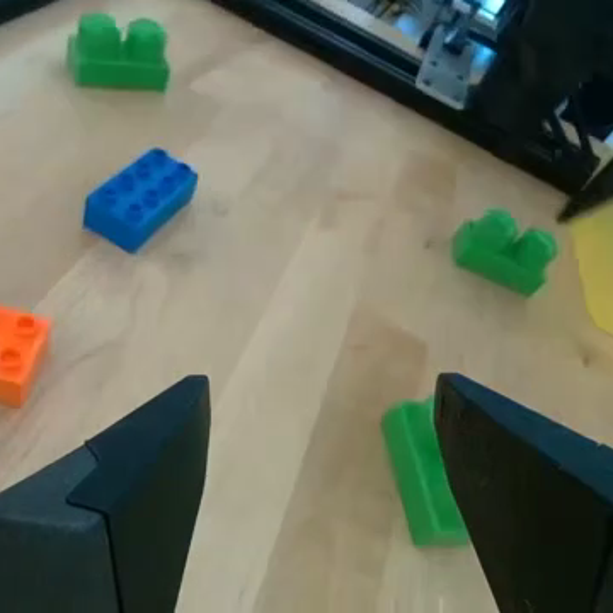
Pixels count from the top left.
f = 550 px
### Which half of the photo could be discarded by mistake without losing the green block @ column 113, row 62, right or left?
right

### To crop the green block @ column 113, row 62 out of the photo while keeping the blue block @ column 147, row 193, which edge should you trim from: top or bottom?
top

